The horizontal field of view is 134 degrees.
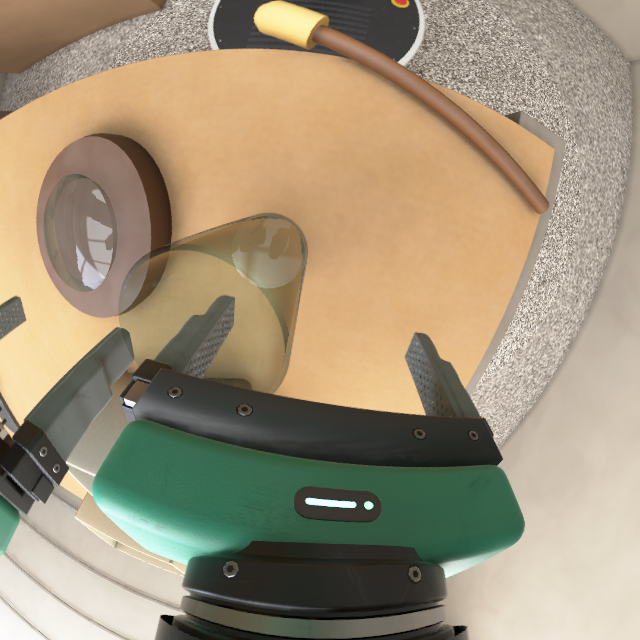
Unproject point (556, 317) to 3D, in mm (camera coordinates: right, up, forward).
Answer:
(1204, 13, 1026)

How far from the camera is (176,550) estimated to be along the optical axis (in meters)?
0.04

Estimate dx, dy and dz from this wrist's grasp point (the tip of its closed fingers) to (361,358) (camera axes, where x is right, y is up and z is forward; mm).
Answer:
(40, -35, 115)

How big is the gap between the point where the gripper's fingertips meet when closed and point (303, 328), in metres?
0.10

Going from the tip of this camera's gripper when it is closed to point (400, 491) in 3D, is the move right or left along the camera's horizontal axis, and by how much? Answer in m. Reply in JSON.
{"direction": "right", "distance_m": 0.016}

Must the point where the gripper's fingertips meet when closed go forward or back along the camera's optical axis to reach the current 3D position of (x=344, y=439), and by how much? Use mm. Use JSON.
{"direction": "back", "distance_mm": 98}

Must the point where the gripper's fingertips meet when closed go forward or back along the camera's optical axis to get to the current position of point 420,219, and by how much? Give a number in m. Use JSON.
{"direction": "forward", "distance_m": 0.049}

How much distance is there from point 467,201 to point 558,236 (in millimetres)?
1160

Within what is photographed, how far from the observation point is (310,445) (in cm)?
6.3

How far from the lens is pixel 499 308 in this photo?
9.77 inches

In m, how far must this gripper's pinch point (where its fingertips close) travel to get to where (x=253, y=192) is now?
0.13

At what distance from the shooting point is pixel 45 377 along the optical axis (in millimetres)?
337

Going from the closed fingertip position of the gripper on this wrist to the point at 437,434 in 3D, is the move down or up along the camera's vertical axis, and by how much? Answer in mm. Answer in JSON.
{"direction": "down", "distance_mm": 29}

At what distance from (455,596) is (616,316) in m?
2.24

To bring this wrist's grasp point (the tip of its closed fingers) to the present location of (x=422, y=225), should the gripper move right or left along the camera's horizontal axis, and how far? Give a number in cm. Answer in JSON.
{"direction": "right", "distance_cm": 8.6}

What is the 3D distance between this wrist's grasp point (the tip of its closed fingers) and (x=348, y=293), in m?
0.09

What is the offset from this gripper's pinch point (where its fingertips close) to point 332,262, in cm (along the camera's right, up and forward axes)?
(0.8, 5.5, 7.0)

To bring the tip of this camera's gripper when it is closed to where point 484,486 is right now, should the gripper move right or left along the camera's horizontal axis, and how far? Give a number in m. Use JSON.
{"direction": "right", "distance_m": 0.042}

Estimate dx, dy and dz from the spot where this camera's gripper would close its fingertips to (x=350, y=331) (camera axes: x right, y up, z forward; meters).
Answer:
(0.027, -0.006, 0.101)

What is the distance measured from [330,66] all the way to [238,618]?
28.5cm
